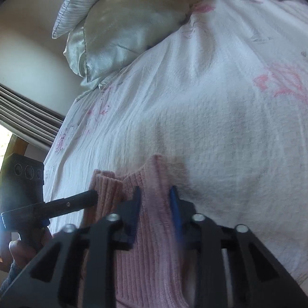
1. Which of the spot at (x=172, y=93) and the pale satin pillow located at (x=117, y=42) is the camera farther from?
The pale satin pillow located at (x=117, y=42)
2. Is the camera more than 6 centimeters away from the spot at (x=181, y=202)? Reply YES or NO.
YES
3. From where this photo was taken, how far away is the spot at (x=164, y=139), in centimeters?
15.7 centimeters
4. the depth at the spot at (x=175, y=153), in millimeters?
143 millimeters
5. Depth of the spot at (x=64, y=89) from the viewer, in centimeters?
125.6 centimeters
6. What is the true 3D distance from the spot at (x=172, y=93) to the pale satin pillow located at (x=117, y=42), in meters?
0.357 meters
